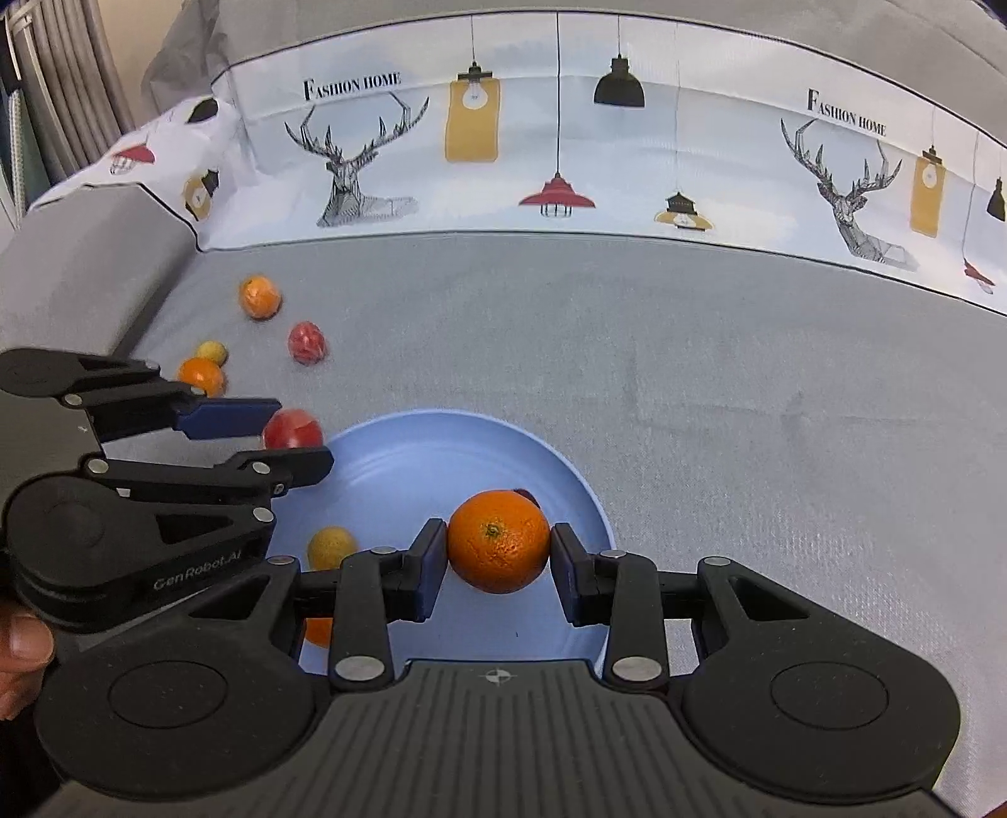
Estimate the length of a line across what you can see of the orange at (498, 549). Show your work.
True size ≈ 3.2 cm
Edge pixels: (498, 491), (498, 593)
Size in pixels = 593 - 491 = 102 px
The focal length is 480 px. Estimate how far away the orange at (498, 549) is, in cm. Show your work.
Depth = focal length × true size / size in pixels = 480 × 3.2 / 102 = 15.1 cm
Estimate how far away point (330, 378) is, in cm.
34.1
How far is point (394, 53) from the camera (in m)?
0.429
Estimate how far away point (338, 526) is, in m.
0.258
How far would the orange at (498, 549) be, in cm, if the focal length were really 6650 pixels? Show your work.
Depth = focal length × true size / size in pixels = 6650 × 3.2 / 102 = 208.6 cm
